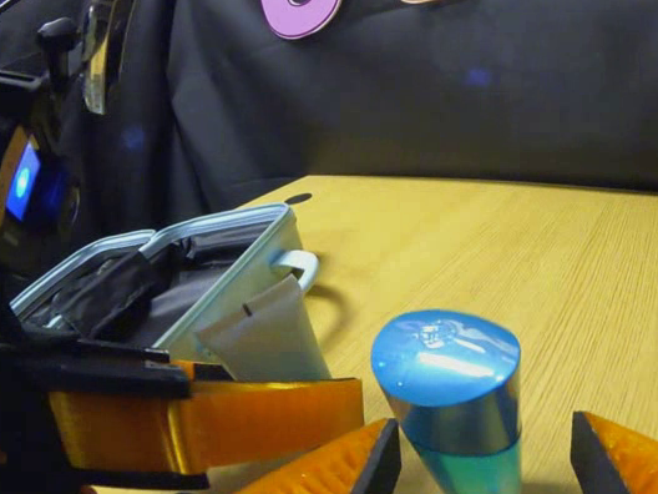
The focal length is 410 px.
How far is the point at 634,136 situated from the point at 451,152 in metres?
0.285

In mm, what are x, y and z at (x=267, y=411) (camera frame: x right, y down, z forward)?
(-31, 75, 154)

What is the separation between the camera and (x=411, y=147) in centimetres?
64.1

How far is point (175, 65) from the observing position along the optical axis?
0.964 meters

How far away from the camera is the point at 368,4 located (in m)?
0.553

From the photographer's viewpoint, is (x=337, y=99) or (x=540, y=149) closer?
(x=540, y=149)

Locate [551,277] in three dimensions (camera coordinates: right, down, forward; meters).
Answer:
(0.196, 0.032, 0.314)

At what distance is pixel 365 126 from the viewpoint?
681 millimetres

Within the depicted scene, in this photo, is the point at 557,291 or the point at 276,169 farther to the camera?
the point at 276,169

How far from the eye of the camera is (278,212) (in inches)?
18.48

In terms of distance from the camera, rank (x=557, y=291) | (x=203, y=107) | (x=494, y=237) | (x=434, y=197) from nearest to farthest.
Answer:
(x=557, y=291), (x=494, y=237), (x=434, y=197), (x=203, y=107)

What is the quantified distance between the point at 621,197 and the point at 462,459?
0.480 meters

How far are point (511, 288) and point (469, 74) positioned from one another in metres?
0.378

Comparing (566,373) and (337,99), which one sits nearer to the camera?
(566,373)

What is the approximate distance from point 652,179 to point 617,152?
65 millimetres

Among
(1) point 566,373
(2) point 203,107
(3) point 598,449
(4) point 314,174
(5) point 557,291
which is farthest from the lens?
(2) point 203,107

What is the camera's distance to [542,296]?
29.5 cm

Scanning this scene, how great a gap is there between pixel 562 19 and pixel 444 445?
54.9 centimetres

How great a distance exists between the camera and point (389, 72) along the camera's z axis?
0.592 m

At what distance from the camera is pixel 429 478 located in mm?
181

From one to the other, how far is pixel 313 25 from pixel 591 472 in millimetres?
775

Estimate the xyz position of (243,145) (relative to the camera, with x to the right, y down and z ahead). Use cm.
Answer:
(-22.7, -27.5, 95.6)

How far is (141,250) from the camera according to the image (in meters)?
0.495
